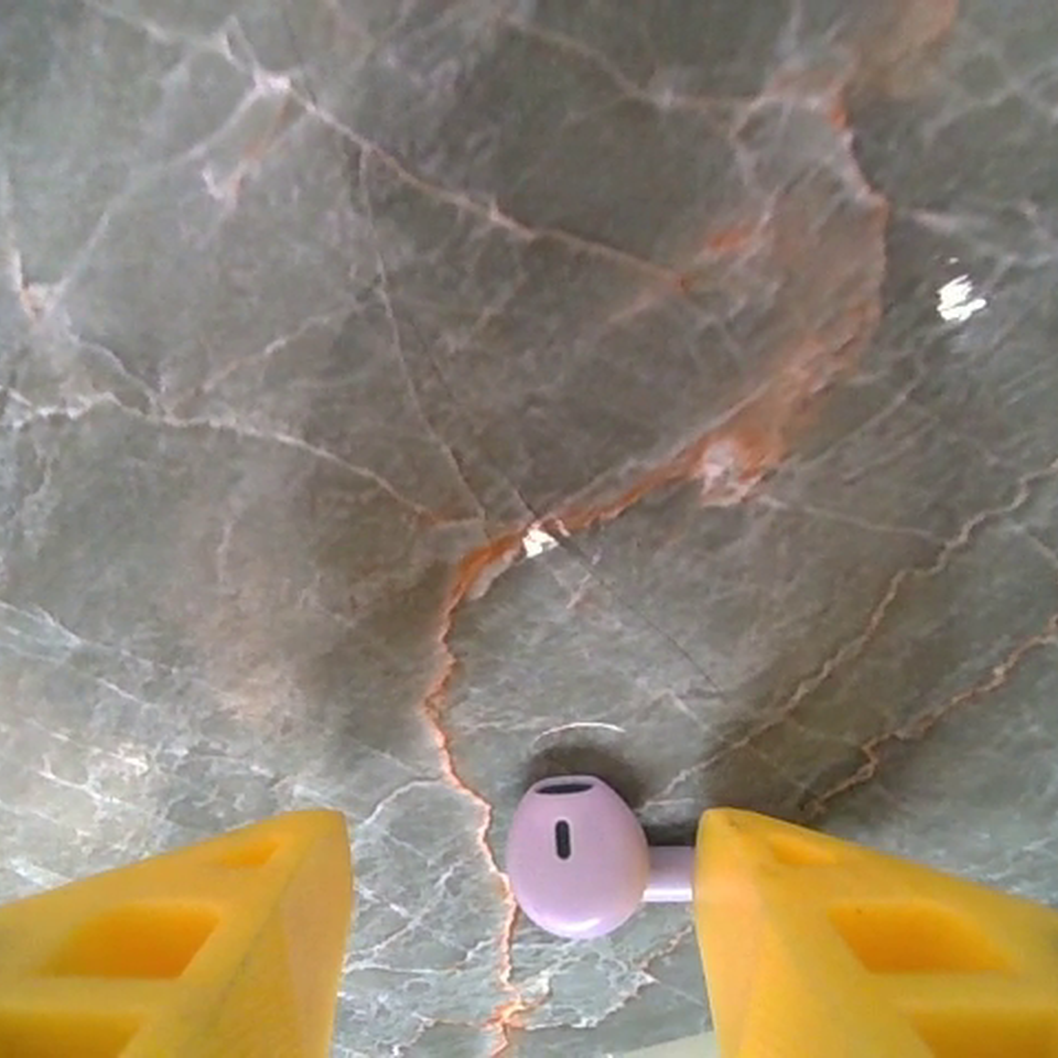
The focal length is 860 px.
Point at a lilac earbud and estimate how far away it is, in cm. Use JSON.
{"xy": [580, 860], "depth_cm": 9.2}
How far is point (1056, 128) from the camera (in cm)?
5.6
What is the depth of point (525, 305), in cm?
6.8
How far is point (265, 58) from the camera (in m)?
0.061
